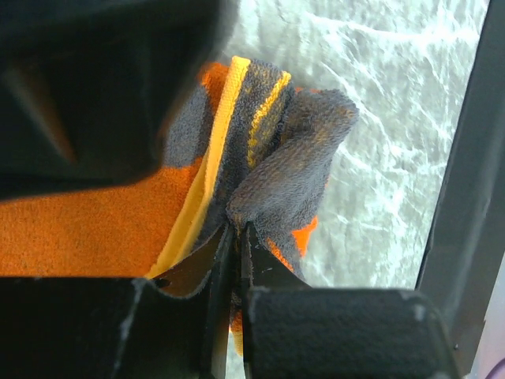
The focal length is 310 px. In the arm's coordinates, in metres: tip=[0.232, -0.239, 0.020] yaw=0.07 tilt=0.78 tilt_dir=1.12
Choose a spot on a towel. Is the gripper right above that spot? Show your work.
Towel: pixel (292, 166)
Spot straight below the gripper: (228, 220)
Gap right in the picture ≈ 0.018 m
Gap up in the picture ≈ 0.032 m
Picture right, in the arm's axes = (cos(yaw), sin(yaw)) = (cos(0.07), sin(0.07)) = (0.998, 0.070)
Picture up, in the arm's axes = (-sin(yaw), cos(yaw)) = (-0.070, 0.998)
Move = gap right × picture right + gap up × picture up = 0.018 × (0.998, 0.070) + 0.032 × (-0.070, 0.998) = (0.016, 0.033) m
New position = tip + move = (0.232, -0.239) + (0.016, 0.033) = (0.248, -0.206) m
Distance to move = √(0.016² + 0.033²) = 0.037 m
Lined up (within 0.02 m)? 0.037 ≥ 0.02, so no
